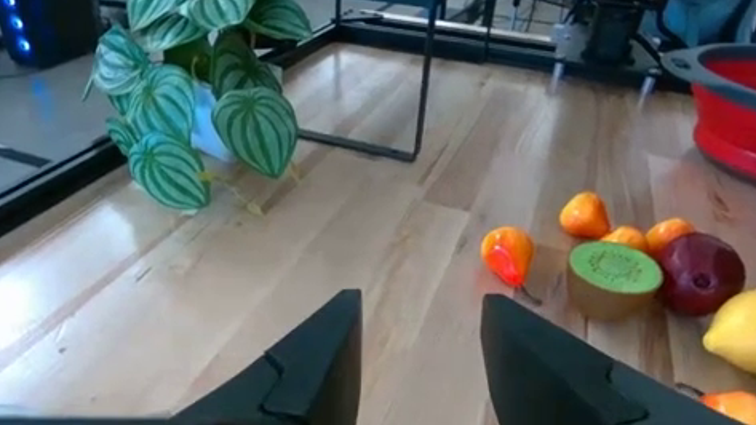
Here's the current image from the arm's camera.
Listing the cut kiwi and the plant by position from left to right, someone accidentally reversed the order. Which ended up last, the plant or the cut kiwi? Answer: the plant
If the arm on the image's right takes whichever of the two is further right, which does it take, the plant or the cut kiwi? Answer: the cut kiwi
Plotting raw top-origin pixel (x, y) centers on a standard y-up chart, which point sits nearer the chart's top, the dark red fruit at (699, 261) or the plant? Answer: the dark red fruit
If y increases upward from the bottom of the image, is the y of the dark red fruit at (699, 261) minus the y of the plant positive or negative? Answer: negative
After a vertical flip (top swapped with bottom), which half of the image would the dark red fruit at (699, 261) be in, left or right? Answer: right
